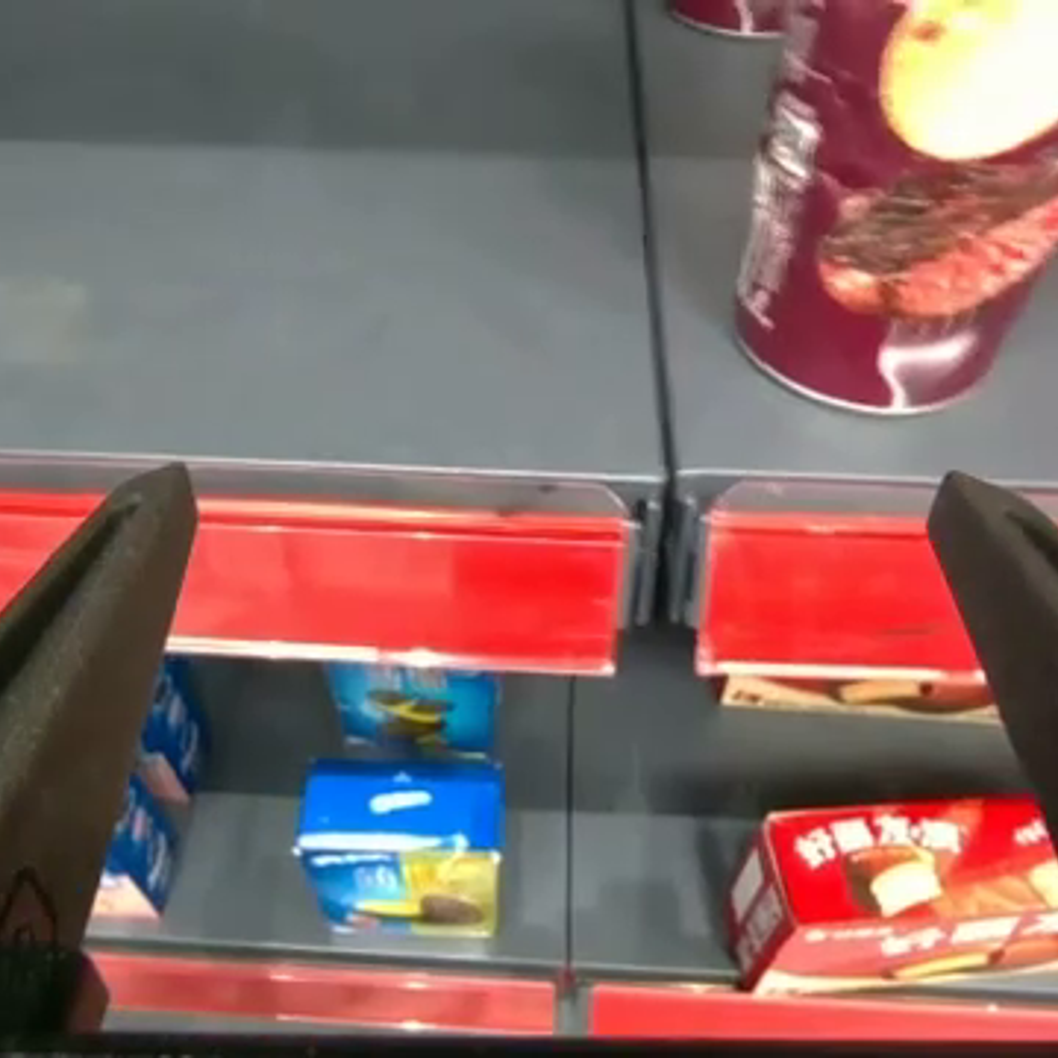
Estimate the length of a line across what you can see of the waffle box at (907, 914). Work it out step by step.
Physical size ≈ 8.5 cm
Endpoints: (896, 806), (915, 981)
Size in the image = √((915 - 896)² + (981 - 806)²) = 176 px
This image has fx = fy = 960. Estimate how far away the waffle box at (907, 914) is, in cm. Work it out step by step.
Depth = focal length · physical size / size in the image = 960 · 8.5 / 176 = 46.4 cm
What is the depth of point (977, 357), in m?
0.214
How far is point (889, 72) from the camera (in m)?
0.170
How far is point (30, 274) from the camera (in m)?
0.260
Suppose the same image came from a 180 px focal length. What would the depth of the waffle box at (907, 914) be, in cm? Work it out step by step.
Depth = focal length · physical size / size in the image = 180 · 8.5 / 176 = 8.7 cm
